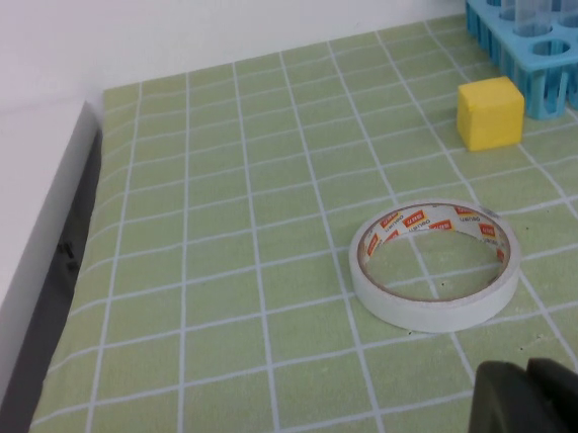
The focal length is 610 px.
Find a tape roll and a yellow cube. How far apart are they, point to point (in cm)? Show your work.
Tape roll: at (437, 214), depth ~ 39.4 cm
Yellow cube: at (491, 103), depth ~ 43.8 cm
Gap across the image ~ 9.4 cm
Depth gap = 43.8 - 39.4 = 4.4 cm
Distance = sqrt(gap across the image**2 + depth gap**2) = sqrt(9.4**2 + 4.4**2) = 10.4 cm
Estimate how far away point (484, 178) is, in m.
0.43
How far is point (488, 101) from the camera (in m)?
0.44
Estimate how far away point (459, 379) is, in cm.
31.1
